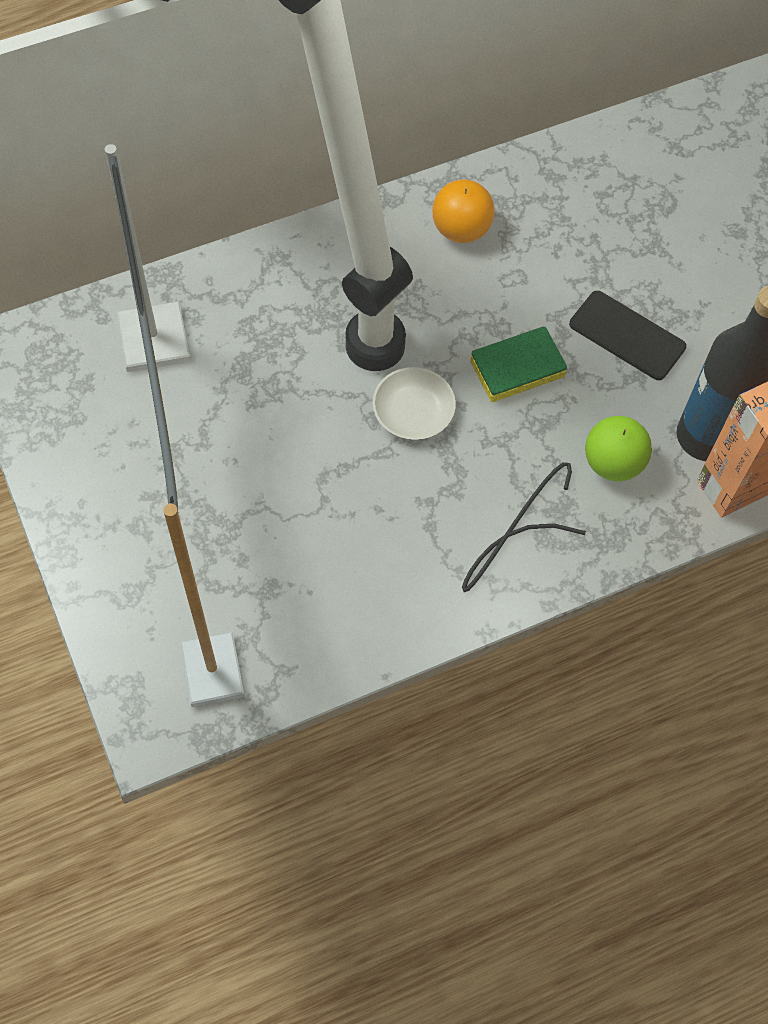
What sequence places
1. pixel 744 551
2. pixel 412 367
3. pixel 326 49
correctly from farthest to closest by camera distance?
pixel 744 551, pixel 412 367, pixel 326 49

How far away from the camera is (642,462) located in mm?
1676

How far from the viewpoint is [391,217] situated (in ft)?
6.189

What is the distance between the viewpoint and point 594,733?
8.129 ft

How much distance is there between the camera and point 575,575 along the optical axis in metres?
1.669

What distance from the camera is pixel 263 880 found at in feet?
7.729

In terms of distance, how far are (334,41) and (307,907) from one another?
147.9cm

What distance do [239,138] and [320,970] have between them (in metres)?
1.312

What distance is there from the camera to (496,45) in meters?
1.959

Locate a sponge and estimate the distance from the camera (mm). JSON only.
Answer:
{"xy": [518, 364], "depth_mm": 1764}

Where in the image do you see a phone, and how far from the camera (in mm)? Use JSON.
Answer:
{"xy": [628, 335], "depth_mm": 1805}

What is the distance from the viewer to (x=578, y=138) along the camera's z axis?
6.402 feet

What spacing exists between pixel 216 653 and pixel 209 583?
94 millimetres

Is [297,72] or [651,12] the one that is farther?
[651,12]

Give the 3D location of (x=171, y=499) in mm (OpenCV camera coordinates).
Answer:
(-198, -12, 1313)

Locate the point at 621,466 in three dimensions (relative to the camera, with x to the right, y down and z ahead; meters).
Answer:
(0.281, -0.054, 1.670)

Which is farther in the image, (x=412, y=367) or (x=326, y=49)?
(x=412, y=367)

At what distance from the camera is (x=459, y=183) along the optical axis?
1.824 m

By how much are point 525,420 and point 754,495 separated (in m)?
0.291
